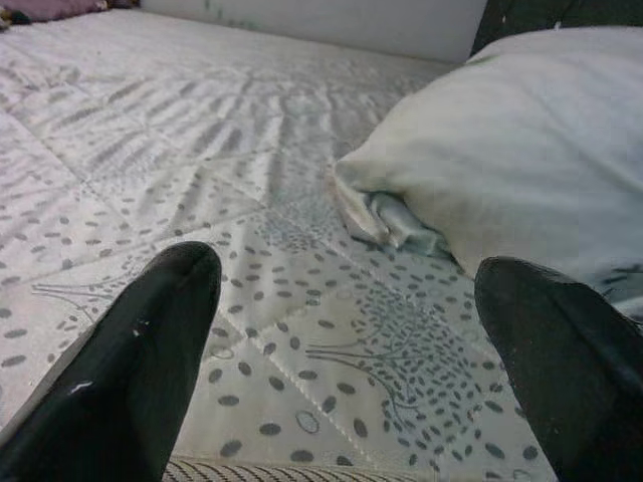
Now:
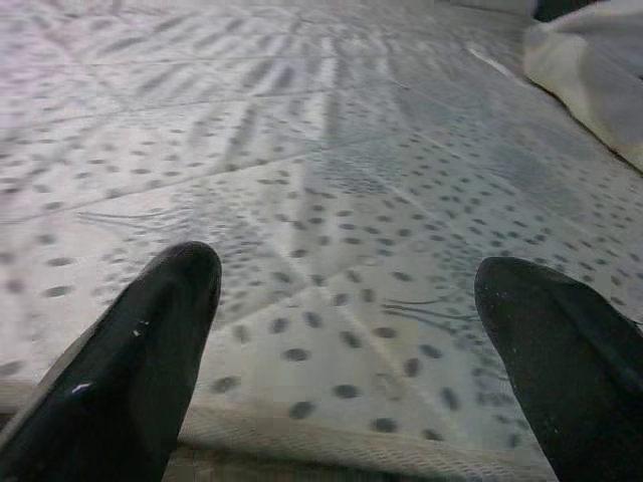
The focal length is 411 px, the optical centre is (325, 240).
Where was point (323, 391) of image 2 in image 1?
[250, 430]
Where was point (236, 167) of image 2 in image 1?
[182, 231]
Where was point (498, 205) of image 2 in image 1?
[419, 251]
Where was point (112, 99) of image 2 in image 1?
[67, 172]
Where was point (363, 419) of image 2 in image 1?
[284, 452]
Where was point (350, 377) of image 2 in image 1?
[275, 416]
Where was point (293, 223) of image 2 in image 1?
[232, 281]
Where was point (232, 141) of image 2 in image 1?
[180, 206]
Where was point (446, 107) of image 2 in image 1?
hidden
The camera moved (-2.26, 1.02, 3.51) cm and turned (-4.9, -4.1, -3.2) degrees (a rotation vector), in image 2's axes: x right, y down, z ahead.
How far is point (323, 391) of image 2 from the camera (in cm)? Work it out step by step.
Match in image 1: (250, 430)
Lens distortion: small
With the camera's turn undone = (250, 430) rotated by (4.9, 4.1, 3.2) degrees = (273, 384)
Disparity in x = 273 − 323 = -50 px
Pixels from centre = 273 − 325 = -52 px
Depth = (focal length × move right − pixels from centre × move ahead) / disparity = (411 × (-2.26) − (-52) × 3.51) / (-50) = (-928.86 − (-182.52)) / (-50) = -746.34 / (-50) = 14.9 cm
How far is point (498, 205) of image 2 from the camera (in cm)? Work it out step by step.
Match in image 1: (419, 251)
Lens distortion: small
With the camera's turn undone = (419, 251) rotated by (4.9, 4.1, 3.2) degrees = (451, 222)
Disparity in x = 451 − 498 = -47 px
Pixels from centre = 451 − 325 = 126 px
Depth = (focal length × move right − pixels from centre × move ahead) / disparity = (411 × (-2.26) − 126 × 3.51) / (-47) = (-928.86 − 442.26) / (-47) = -1371.12 / (-47) = 29.2 cm
